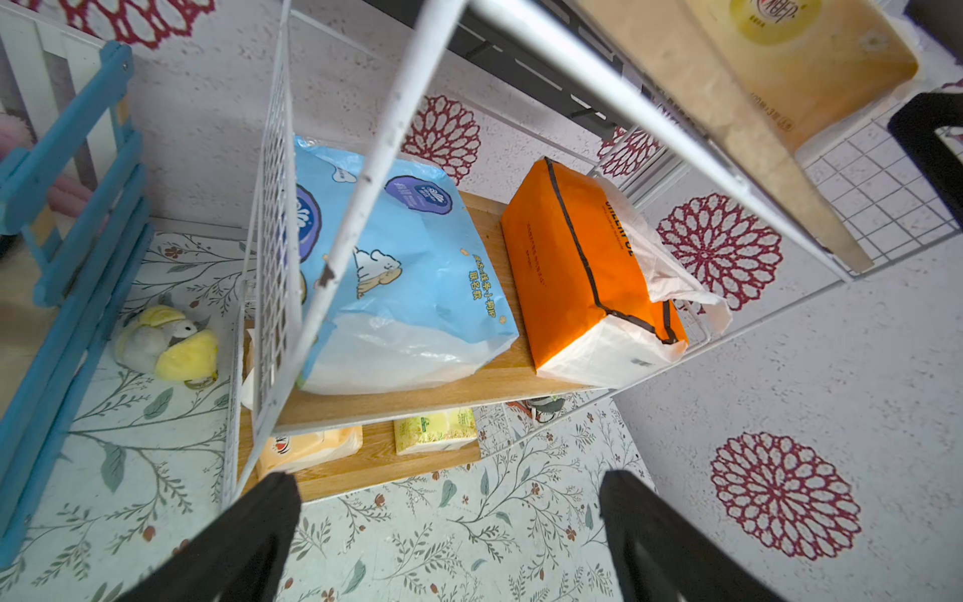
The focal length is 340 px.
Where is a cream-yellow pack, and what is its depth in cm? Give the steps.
Location: (439, 431)
Edges: (394, 440), (475, 425)
Size in the image = √((475 - 394)² + (440 - 425)²) = 82 px
Actual size ≈ 9.7 cm
Depth = focal length × actual size / size in the image = 340 × 9.7 / 82 = 40.2 cm
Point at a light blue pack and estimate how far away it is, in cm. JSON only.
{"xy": [419, 320], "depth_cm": 14.8}
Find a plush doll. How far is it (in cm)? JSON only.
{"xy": [162, 345], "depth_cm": 30.3}
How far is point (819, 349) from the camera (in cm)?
51.3
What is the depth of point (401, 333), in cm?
14.2
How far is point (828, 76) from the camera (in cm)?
13.7
